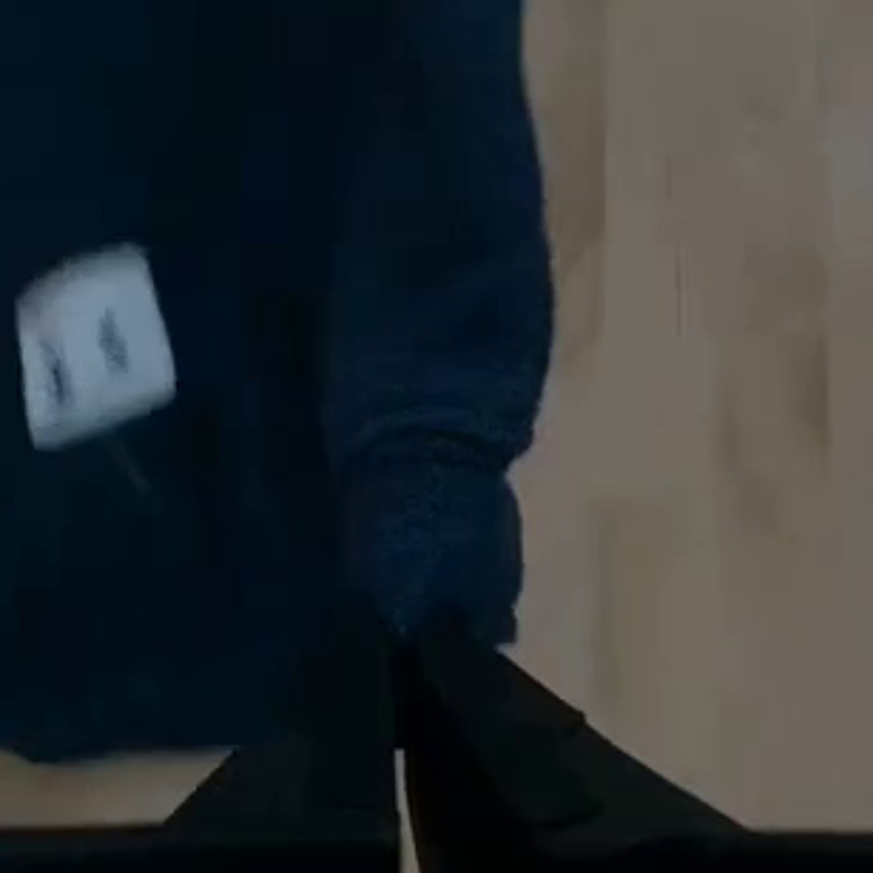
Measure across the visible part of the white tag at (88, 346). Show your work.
Actual size ≈ 3.6 cm
Endpoints: (23, 364), (163, 327)
Size in pixels = √((163 − 23)² + (364 − 327)²) = 145 px
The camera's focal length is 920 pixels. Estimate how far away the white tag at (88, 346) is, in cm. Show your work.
Depth = focal length × actual size / size in pixels = 920 × 3.6 / 145 = 22.8 cm
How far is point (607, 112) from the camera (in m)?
0.314
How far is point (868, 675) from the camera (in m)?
0.305
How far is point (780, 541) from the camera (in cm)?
30.4
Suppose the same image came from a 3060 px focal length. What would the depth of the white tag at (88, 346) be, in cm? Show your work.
Depth = focal length × actual size / size in pixels = 3060 × 3.6 / 145 = 76.0 cm
